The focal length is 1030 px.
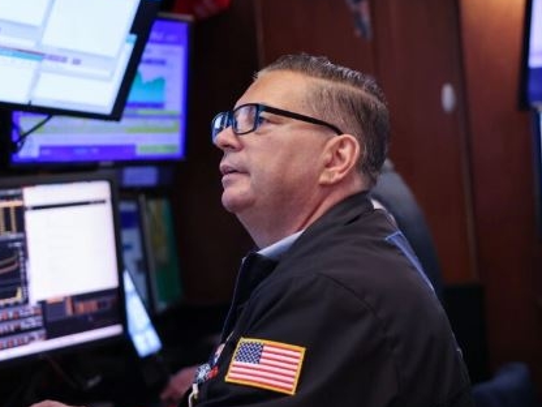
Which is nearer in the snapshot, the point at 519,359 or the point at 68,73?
the point at 68,73

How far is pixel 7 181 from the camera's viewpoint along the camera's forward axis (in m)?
2.14

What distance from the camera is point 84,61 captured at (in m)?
2.36

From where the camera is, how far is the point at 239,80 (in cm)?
368

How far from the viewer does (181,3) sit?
11.1 feet

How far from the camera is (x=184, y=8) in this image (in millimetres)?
3418

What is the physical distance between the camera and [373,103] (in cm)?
172

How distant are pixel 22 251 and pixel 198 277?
5.28 ft

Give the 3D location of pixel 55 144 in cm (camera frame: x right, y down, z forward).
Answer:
(-58, -16, 278)

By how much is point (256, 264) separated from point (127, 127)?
163 cm

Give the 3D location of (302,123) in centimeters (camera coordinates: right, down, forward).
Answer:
(5, -13, 164)

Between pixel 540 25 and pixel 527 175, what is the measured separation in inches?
20.6

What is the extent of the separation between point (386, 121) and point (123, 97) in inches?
37.6

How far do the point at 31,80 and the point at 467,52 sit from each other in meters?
1.88

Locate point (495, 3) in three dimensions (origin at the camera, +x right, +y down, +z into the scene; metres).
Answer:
(0.80, -0.71, 3.66)

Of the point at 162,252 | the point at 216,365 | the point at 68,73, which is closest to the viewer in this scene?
the point at 216,365

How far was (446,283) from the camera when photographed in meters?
3.56

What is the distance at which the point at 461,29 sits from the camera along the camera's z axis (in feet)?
11.9

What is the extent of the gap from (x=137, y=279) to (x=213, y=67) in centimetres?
99

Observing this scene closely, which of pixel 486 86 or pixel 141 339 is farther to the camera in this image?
pixel 486 86

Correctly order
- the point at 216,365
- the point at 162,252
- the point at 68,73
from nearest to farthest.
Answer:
the point at 216,365, the point at 68,73, the point at 162,252

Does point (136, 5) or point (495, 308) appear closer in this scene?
point (136, 5)

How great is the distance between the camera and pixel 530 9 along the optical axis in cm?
351
